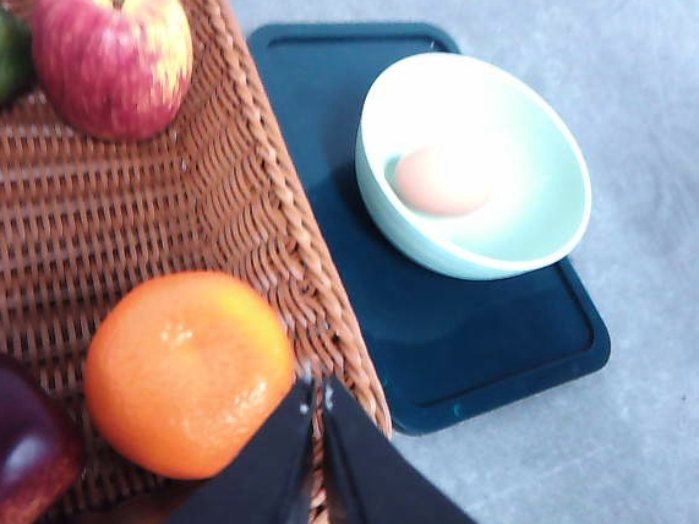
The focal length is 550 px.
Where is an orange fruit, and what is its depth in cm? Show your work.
Pixel: (189, 367)
Endpoints: (118, 449), (252, 289)
Apparent size = √((252 − 118)² + (449 − 289)²) = 209 px
Real size ≈ 7.4 cm
Depth = focal length × real size ÷ apparent size = 550 × 7.4 ÷ 209 = 19.5 cm
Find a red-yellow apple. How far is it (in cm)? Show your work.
Pixel: (113, 47)
Endpoints: (33, 53), (191, 53)
Apparent size = 191 − 33 = 158 px
Real size ≈ 6.8 cm
Depth = focal length × real size ÷ apparent size = 550 × 6.8 ÷ 158 = 23.7 cm
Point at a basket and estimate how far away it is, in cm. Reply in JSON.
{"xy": [44, 218], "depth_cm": 26.0}
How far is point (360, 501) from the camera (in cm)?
7.8
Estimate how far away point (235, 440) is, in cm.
19.5
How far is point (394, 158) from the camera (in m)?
0.353
